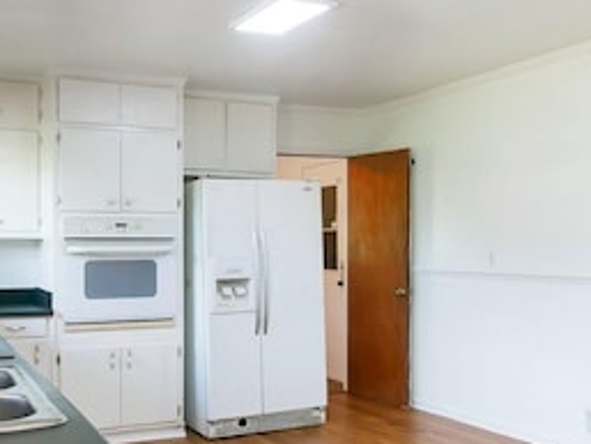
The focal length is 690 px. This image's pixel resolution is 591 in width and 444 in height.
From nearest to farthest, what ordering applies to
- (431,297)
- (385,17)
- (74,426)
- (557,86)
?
1. (74,426)
2. (385,17)
3. (557,86)
4. (431,297)

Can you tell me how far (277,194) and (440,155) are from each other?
52.3 inches

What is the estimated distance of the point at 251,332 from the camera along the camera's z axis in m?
4.93

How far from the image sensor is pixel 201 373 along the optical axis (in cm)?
485

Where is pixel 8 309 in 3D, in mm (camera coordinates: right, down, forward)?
(-1949, 591, 4582)

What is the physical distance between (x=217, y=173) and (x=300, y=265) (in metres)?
0.97

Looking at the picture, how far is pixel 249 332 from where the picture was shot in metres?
4.92

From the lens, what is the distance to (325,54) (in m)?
4.34

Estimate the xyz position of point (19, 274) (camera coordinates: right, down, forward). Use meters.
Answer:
(-2.04, 0.39, 4.99)

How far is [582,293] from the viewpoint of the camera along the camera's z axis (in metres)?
4.26

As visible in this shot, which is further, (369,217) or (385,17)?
(369,217)

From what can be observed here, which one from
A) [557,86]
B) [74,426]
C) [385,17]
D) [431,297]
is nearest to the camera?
[74,426]

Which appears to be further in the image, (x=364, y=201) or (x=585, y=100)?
(x=364, y=201)

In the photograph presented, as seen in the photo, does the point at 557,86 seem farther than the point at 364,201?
No

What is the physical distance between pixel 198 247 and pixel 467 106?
222cm

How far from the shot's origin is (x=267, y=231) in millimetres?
5027

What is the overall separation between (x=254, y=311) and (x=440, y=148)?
1919 mm

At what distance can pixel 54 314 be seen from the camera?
4.52 meters

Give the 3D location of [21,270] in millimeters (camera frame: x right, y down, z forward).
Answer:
(-2022, 356, 4999)

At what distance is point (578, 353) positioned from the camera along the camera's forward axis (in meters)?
4.27

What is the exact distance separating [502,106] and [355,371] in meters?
2.58

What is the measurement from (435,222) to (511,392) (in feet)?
4.58

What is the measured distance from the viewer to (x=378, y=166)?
19.0ft
